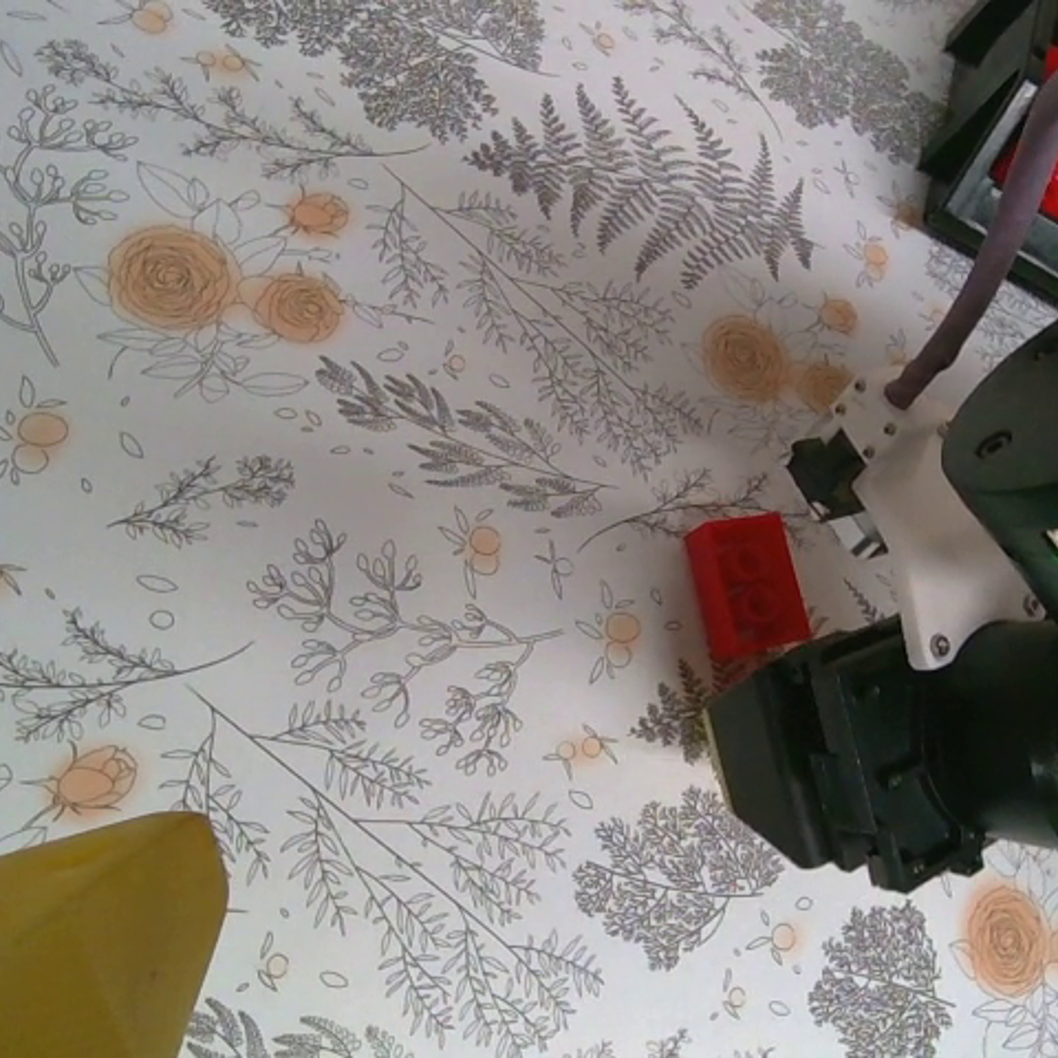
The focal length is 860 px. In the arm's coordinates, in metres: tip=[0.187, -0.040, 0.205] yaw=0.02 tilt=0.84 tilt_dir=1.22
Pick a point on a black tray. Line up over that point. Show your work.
Black tray: at (977, 133)
Where the gripper would land: (413, 826)
Error right in the picture ≈ 0.225 m
Error up in the picture ≈ 0.296 m
Picture right, in the arm's axes = (cos(yaw), sin(yaw)) = (cos(0.02), sin(0.02)) = (1.000, 0.020)
Picture up, in the arm's axes = (-sin(yaw), cos(yaw)) = (-0.020, 1.000)
Move = error right · picture right + error up · picture up = 0.225 · (1.000, 0.020) + 0.296 · (-0.020, 1.000) = (0.219, 0.300) m
Target = tip + move = (0.187, -0.040) + (0.219, 0.300) = (0.406, 0.260) m
Length of the move = √(0.219² + 0.300²) = 0.371 m
Already lined up (within 0.02 m)? 0.371 ≥ 0.02, so no
